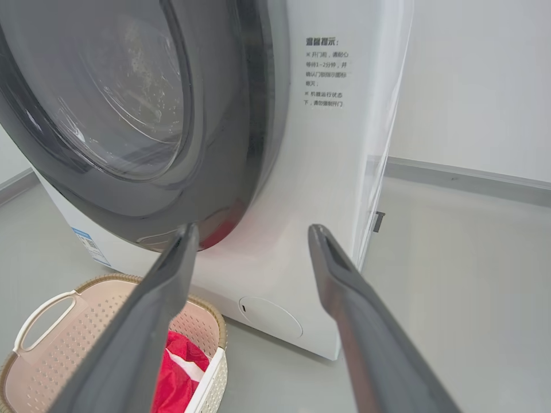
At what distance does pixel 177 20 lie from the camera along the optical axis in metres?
0.182

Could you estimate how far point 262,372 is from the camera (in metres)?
0.417

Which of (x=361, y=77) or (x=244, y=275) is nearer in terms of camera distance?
(x=361, y=77)

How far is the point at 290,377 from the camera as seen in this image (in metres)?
0.411

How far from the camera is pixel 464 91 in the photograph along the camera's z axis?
663 mm

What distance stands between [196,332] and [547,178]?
83.8cm

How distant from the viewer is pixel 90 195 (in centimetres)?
34.7

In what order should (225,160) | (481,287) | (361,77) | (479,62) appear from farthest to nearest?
(479,62)
(481,287)
(225,160)
(361,77)

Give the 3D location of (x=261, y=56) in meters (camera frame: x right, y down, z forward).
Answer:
(-0.009, -0.092, 0.179)

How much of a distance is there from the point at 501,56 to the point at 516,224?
1.124ft

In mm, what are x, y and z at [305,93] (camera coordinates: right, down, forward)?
(20, -80, 209)

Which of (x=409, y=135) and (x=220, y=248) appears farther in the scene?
(x=409, y=135)

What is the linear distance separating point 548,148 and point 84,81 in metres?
0.890

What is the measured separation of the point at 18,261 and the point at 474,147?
1170 millimetres

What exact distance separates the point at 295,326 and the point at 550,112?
0.676 meters

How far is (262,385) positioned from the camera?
1.319 ft

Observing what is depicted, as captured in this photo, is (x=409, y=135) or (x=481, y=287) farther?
(x=409, y=135)

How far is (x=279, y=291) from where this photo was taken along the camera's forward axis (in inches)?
14.28

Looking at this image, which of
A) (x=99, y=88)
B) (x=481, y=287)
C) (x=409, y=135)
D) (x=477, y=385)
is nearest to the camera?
(x=99, y=88)

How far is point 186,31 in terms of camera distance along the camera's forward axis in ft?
0.601

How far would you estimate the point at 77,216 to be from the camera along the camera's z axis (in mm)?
478

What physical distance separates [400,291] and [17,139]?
0.664 metres

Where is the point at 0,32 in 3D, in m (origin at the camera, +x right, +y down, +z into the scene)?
(-0.329, -0.212, 0.301)
